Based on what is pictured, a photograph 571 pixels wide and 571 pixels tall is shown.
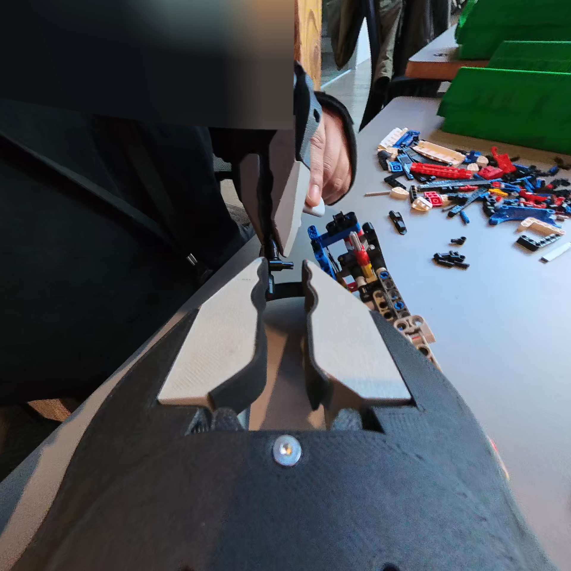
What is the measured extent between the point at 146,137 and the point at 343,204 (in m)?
0.269

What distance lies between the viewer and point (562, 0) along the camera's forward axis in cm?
44.6

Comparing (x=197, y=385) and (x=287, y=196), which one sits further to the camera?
(x=287, y=196)

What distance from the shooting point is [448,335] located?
22.9 centimetres

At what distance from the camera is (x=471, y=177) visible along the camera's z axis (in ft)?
1.262

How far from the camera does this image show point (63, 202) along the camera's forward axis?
185 millimetres

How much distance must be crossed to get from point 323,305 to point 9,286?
21.9cm

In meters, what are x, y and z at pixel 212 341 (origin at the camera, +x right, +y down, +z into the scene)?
(-0.024, 0.019, 0.080)

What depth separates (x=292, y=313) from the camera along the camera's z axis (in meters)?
0.263

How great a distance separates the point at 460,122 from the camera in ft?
1.517

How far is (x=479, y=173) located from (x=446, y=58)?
0.435 metres

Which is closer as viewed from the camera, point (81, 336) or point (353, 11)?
point (81, 336)

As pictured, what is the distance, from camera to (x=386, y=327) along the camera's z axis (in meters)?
0.087

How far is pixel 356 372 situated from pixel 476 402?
0.194 meters

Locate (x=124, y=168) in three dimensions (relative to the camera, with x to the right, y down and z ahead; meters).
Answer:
(-0.152, -0.111, 0.227)

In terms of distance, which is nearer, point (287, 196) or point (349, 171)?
point (287, 196)

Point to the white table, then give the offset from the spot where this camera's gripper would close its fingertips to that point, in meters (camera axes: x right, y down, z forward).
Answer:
(494, 355), offset (0.188, 0.077, 0.062)

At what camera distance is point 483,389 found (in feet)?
0.652
